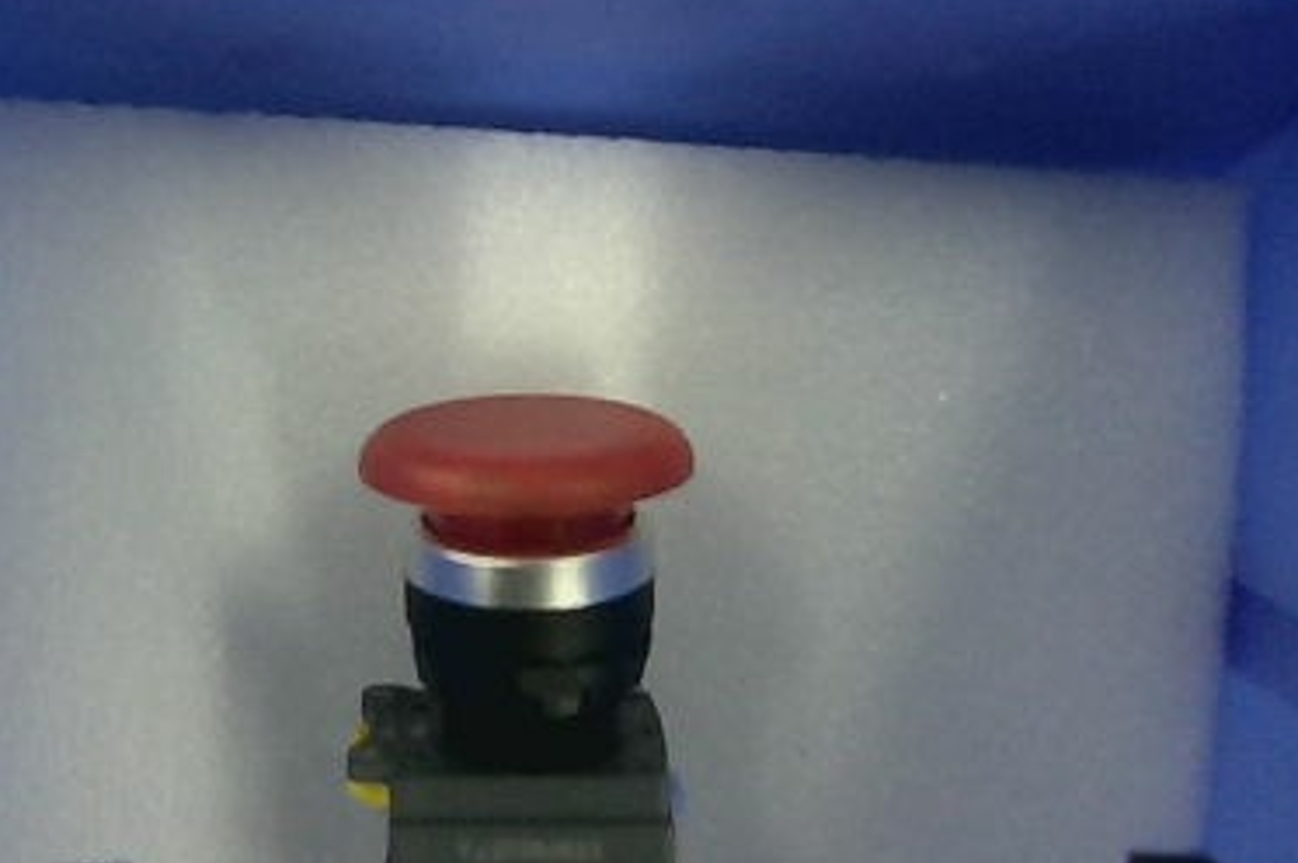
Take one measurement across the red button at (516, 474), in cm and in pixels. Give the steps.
Physical size: about 4.1 cm
Edges: (360, 474), (690, 474)
Apparent size = 690 - 360 = 330 px
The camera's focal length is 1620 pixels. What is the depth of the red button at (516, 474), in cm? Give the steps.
Distance = focal length * physical size / apparent size = 1620 * 4.1 / 330 = 20.1 cm
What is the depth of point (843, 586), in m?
0.214
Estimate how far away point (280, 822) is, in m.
0.217
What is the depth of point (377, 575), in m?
0.214
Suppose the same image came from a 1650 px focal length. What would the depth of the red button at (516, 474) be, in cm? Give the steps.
Distance = focal length * physical size / apparent size = 1650 * 4.1 / 330 = 20.5 cm
